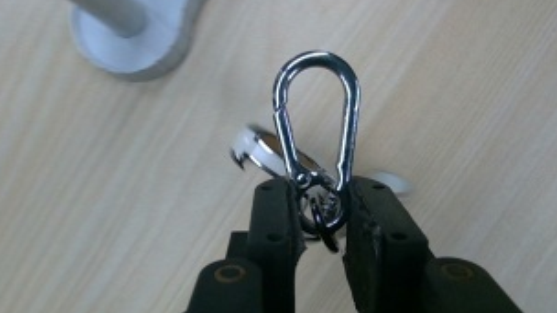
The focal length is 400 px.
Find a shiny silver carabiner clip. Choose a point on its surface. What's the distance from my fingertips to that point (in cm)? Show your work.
Where the fingertips would meet: at (321, 207), depth ≈ 11.4 cm
Shiny silver carabiner clip: at (305, 176), depth ≈ 10.4 cm
Ahead = object depth − fingertip depth = 10.4 − 11.4 = -1.0 cm
Right of the fingertips ≈ -0.5 cm
Down from the fingertips ≈ -0.9 cm
Straight-line distance = √(ahead² + right² + down²) = √((-1.0)² + (-0.5)² + (-0.9)²) = 1.4 cm
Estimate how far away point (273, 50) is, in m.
0.21
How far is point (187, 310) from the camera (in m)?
0.06
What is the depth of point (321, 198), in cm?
10.3
